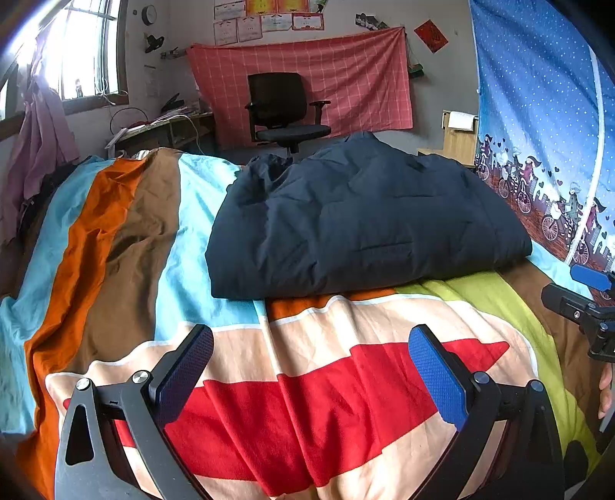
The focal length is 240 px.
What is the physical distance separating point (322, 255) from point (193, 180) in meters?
0.467

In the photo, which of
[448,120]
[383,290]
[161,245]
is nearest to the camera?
[383,290]

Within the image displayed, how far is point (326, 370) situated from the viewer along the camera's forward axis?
0.228 m

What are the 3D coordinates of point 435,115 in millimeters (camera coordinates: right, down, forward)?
(1282, -1474, 1825)

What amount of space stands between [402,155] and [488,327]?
0.280 m

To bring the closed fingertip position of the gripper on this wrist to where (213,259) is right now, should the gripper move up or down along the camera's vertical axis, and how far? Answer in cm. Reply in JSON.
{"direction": "up", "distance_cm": 3.6}

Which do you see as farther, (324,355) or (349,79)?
(349,79)

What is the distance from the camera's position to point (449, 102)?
1.726 meters

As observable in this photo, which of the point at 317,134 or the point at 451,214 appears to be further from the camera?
the point at 317,134

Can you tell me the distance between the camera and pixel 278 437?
0.158 metres

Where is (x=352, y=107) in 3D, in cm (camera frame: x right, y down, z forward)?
(38.1, -134.8, 175.0)

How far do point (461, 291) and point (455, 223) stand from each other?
0.344 ft

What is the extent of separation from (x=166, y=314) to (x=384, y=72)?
235.6 centimetres

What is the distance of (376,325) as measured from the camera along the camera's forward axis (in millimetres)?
266

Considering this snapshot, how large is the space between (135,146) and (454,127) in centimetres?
185.3

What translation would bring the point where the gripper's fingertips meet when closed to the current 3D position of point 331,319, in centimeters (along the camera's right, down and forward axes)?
(2.7, 3.8, 15.4)

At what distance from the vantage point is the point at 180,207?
50.0cm

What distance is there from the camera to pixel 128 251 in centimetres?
38.2

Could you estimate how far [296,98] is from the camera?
1.535 metres

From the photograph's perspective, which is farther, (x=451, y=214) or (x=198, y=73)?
(x=198, y=73)

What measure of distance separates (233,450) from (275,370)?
0.092 metres

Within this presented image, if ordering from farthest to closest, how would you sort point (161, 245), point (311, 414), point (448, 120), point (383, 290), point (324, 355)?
point (448, 120)
point (161, 245)
point (383, 290)
point (324, 355)
point (311, 414)

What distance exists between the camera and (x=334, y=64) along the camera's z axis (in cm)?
147.6

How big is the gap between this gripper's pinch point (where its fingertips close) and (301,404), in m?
0.118

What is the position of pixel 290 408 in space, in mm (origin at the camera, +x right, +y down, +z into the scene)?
(-17, 133, 182)

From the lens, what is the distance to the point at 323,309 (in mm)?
301

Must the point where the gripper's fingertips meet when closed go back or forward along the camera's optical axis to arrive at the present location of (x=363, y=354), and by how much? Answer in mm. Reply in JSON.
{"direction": "forward", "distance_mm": 95}
